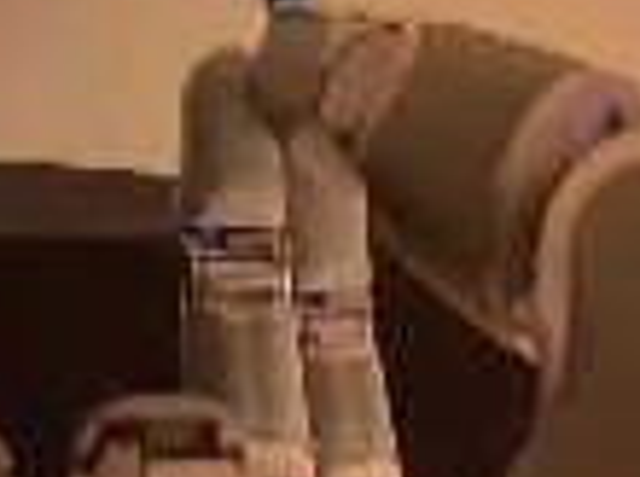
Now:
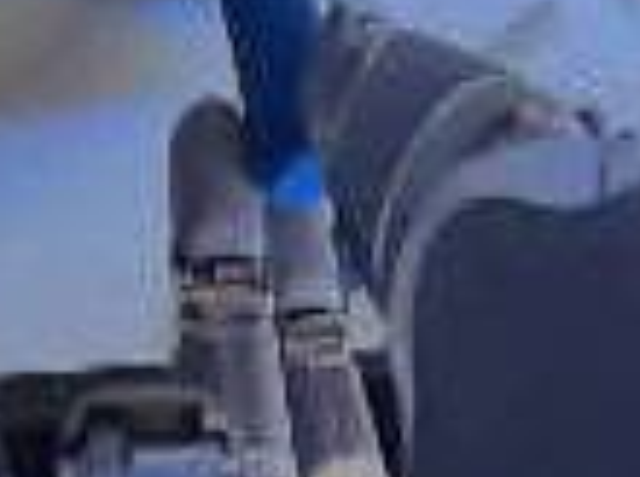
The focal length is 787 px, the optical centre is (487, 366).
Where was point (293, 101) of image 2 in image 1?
out of view
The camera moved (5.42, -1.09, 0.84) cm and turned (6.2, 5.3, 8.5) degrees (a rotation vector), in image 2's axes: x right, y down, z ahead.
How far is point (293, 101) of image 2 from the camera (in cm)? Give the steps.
Match in image 1: out of view, so can't triangulate
Depth ~ 11.3 cm
